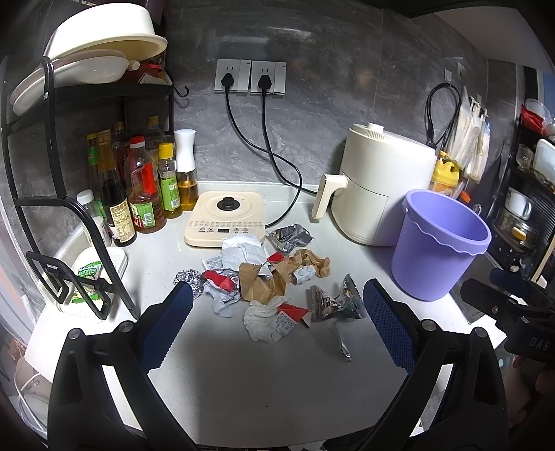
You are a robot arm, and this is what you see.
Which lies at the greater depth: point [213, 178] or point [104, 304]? point [213, 178]
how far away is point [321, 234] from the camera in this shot 0.497 meters
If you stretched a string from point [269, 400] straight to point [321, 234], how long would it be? 0.377 meters
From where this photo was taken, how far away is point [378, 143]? 0.357 meters
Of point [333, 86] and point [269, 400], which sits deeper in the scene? point [333, 86]
